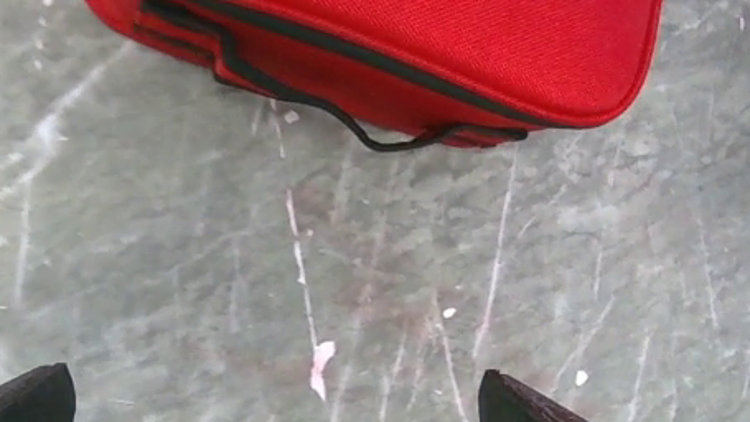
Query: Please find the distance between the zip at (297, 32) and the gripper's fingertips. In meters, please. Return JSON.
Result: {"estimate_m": 0.172}
